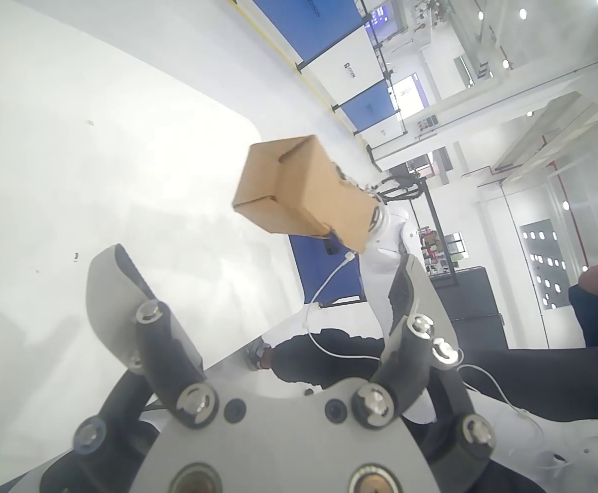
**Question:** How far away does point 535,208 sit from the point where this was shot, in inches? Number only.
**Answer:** 221.9

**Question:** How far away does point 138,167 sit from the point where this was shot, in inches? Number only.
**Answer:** 14.9

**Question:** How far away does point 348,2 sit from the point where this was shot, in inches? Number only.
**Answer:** 107.8

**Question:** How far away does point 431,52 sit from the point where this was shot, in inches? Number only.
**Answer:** 194.6

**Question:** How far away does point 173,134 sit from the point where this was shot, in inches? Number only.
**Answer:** 18.2

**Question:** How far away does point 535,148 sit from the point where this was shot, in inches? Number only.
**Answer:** 216.9

